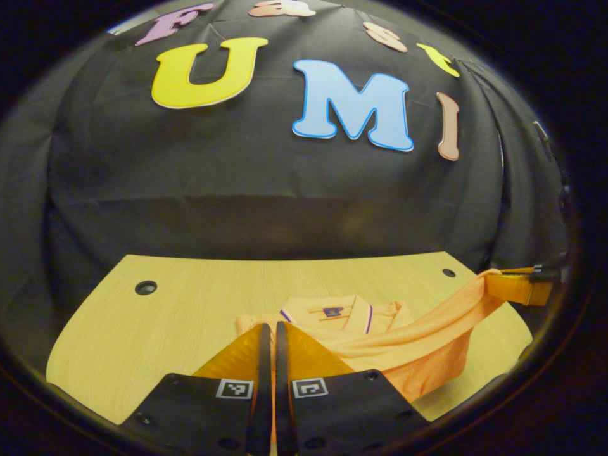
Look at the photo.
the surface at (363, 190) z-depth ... 60 cm
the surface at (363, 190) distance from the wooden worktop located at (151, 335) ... 67 cm
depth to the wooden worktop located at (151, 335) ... 23 cm
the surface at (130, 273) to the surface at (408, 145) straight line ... 94 cm
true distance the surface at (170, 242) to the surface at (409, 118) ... 94 cm
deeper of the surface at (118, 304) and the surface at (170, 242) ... the surface at (170, 242)
